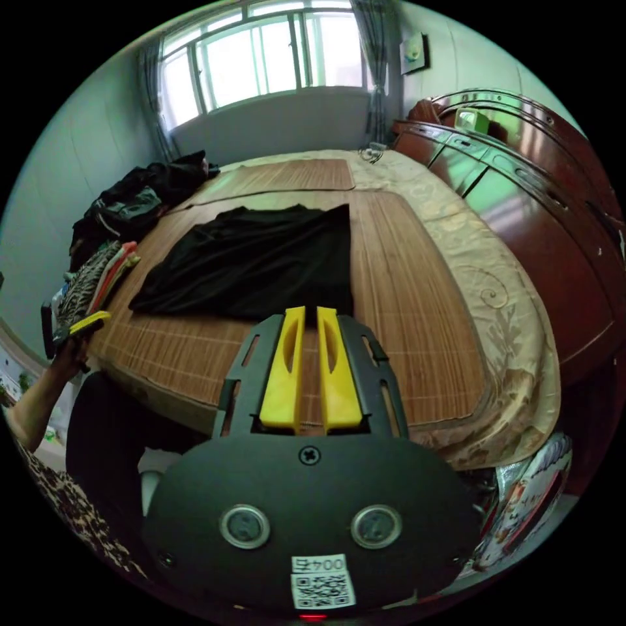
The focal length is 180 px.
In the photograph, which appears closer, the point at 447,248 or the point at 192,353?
the point at 192,353

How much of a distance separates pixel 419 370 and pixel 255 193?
3.328ft

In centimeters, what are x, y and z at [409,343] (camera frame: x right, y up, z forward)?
(18.3, -5.0, 32.6)

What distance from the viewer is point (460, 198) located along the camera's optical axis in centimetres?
52.1

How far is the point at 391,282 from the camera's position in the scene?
415mm

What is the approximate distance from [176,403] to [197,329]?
0.576ft

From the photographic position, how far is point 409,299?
0.383 m

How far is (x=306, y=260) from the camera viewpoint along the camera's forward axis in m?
0.462

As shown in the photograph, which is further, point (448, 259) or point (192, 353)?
point (448, 259)

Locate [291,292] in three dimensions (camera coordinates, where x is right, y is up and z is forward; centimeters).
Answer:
(-5.4, 5.6, 40.2)

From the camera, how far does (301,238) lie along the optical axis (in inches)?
20.22

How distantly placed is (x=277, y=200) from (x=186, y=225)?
0.476 m

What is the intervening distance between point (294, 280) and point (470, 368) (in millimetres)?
434

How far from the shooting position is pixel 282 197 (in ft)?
2.386

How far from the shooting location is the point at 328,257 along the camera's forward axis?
470 mm

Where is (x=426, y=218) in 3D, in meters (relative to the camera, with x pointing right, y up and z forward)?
(0.431, 0.382, 0.567)

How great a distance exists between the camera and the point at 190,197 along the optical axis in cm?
94.7

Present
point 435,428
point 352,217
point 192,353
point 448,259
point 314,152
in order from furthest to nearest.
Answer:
point 314,152, point 352,217, point 448,259, point 192,353, point 435,428

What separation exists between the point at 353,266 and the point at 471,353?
0.350 meters

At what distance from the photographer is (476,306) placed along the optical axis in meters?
0.346

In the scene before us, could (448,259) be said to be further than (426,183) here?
No

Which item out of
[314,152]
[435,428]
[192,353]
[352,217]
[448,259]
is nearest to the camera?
[435,428]

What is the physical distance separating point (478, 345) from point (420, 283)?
20.2 centimetres
